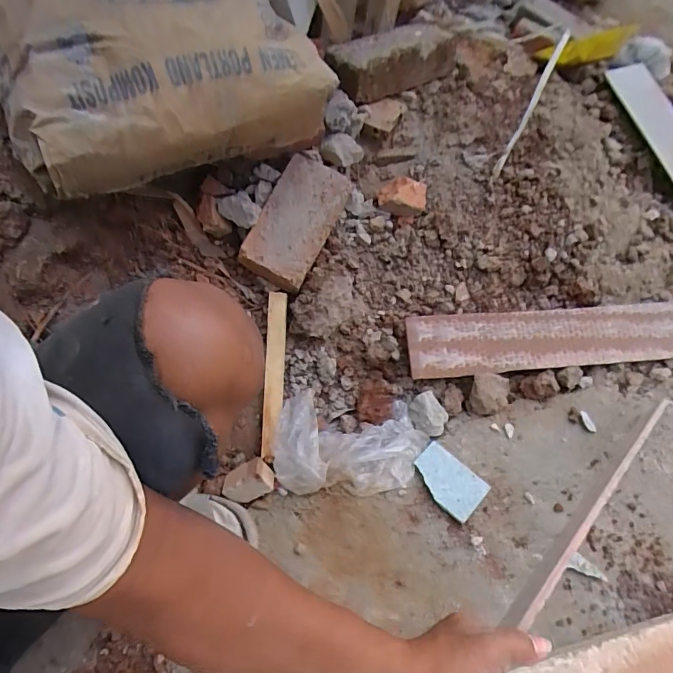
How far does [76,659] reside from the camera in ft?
1.73

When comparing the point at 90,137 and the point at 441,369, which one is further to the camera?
the point at 441,369

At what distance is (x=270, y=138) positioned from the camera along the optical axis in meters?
0.61

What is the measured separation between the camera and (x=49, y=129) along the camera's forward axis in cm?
46.2

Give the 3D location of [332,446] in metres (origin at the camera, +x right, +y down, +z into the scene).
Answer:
(-0.005, 0.158, 0.661)

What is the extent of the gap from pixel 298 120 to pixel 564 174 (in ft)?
1.78

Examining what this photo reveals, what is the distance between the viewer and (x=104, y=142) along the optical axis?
0.48m

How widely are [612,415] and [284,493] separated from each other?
531mm

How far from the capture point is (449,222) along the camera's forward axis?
766 mm

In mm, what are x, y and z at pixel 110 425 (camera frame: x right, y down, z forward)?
(-140, 55, 286)

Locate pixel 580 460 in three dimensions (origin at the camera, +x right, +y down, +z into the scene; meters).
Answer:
(0.362, 0.184, 0.686)

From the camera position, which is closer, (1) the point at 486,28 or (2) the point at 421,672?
(2) the point at 421,672

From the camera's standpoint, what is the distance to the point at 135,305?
11.08 inches

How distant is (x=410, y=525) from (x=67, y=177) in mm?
592

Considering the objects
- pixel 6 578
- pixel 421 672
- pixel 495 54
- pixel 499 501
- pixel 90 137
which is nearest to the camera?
pixel 6 578

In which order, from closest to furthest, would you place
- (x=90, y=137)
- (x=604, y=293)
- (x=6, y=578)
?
(x=6, y=578) < (x=90, y=137) < (x=604, y=293)

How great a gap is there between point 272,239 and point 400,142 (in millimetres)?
305

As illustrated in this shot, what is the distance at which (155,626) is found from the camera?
293mm

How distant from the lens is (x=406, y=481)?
25.87 inches

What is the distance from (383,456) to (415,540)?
0.381ft

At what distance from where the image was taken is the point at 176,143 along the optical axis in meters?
0.52

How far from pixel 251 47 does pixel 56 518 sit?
0.52 m

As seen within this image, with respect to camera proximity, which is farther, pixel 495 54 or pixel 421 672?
pixel 495 54
